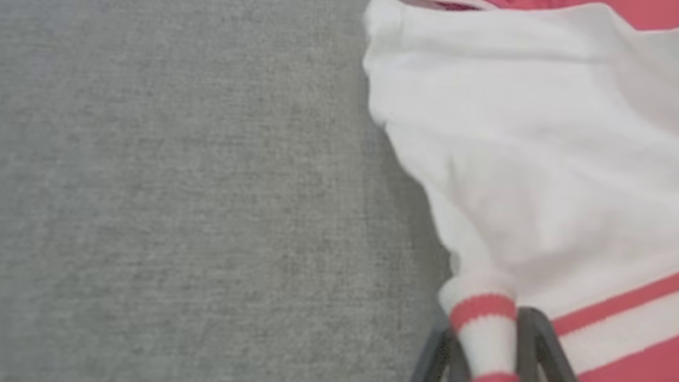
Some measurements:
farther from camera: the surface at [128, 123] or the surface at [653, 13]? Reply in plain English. The surface at [653, 13] is deeper.
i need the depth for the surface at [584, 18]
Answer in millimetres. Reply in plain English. Maybe 174 mm.
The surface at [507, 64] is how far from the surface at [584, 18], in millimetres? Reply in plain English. About 32 mm, straight-line.
